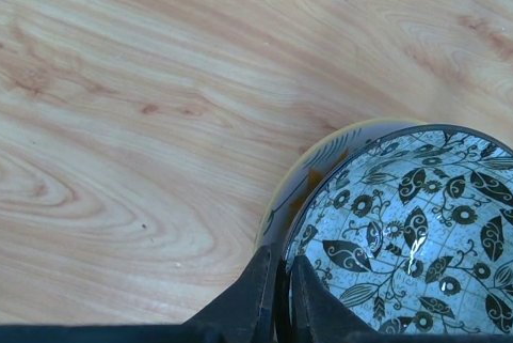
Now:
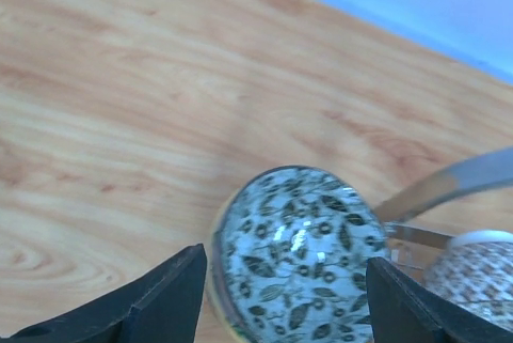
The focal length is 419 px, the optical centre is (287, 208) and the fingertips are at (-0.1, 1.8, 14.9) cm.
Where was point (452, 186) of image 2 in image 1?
out of view
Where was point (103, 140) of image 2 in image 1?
[148, 41]
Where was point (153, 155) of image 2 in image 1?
[210, 66]
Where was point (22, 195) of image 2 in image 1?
[46, 109]
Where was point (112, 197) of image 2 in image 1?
[154, 121]
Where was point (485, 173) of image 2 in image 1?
out of view
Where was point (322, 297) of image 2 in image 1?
[432, 313]
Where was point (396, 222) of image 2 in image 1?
out of view
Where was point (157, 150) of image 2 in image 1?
[216, 59]
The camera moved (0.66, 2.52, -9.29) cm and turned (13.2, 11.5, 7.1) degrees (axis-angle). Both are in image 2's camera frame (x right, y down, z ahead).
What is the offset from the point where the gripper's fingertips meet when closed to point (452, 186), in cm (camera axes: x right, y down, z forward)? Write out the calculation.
In image 1: out of view, so can't triangulate
Depth ~ 24.4 cm
Right of the camera = (x - centre x) * depth / focal length = (452 - 287) * 24.4 / 419 = 9.6 cm
Down from the camera = (y - centre y) * depth / focal length = (186 - 208) * 24.4 / 419 = -1.3 cm
Offset = (right, down, depth) - fingertips = (9.6, -1.3, 24.4) - (-0.1, 1.8, 14.9) = (9.7, -3.1, 9.5) cm
If I closed now, would that point be between the fingertips? no
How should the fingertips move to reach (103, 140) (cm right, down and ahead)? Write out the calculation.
In image 1: (148, 41)
Lens distortion: small
With the camera's turn undone = (148, 41) rotated by (-13.2, -11.5, -7.1) degrees = (43, 159)
Shift in x = 43 - 103 = -60 px
Pixels from centre = 43 - 287 = -244 px
Depth = (focal length * move right - pixels from centre * move ahead) / shift = (419 * 0.66 - (-244) * (-9.29)) / (-60) = (276.54 - 2266.76) / (-60) = -1990.22 / (-60) = 33.2 cm
Right of the camera ~ -14.7 cm
Down from the camera ~ -5.5 cm
Offset = (right, down, depth) - fingertips = (-14.7, -5.5, 33.2) - (-0.1, 1.8, 14.9) = (-14.6, -7.3, 18.3) cm
If I closed now, would that point be between the fingertips? no
